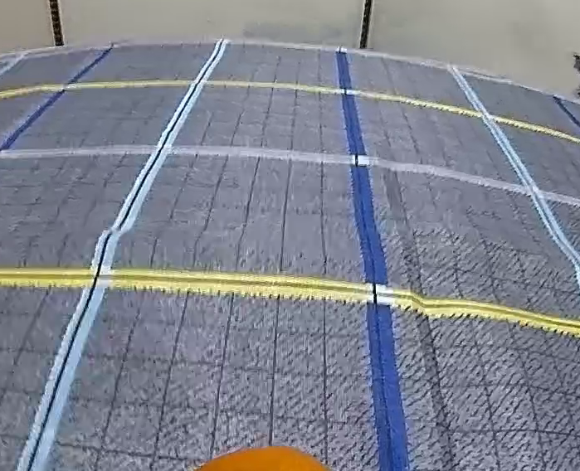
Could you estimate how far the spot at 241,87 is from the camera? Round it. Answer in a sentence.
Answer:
Along the camera's viewing axis, the spot at 241,87 is 35 centimeters out.
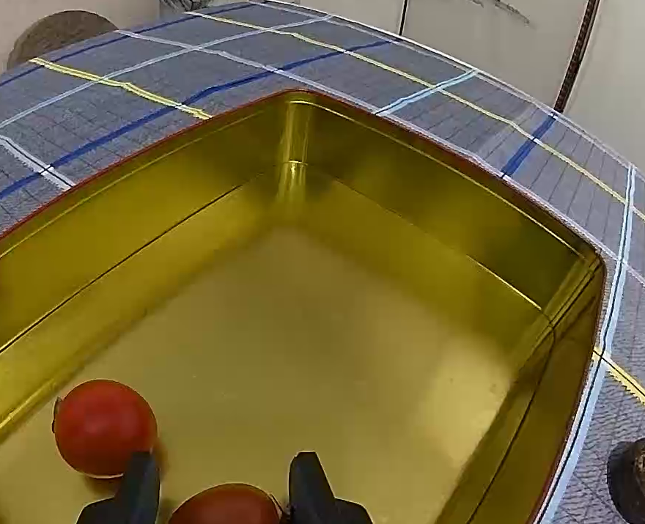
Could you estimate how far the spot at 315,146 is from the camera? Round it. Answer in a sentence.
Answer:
Along the camera's viewing axis, the spot at 315,146 is 24 centimeters out.
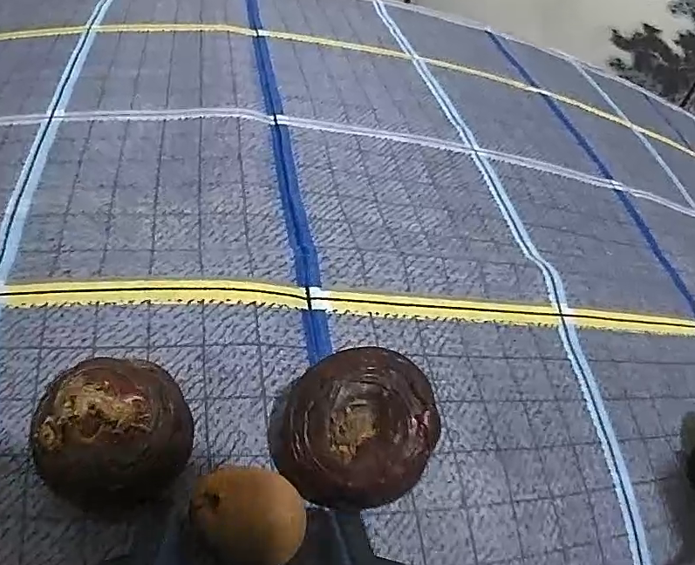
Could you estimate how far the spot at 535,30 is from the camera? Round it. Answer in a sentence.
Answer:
Along the camera's viewing axis, the spot at 535,30 is 74 centimeters out.
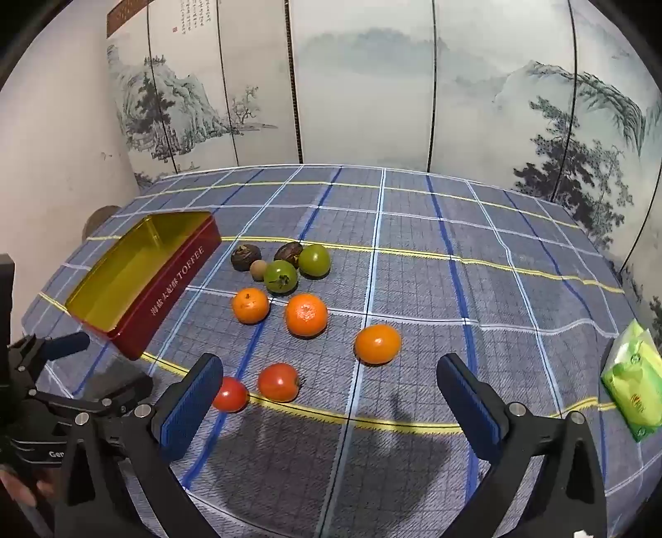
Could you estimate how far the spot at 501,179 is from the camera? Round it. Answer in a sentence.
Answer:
Along the camera's viewing axis, the spot at 501,179 is 69 centimeters out.
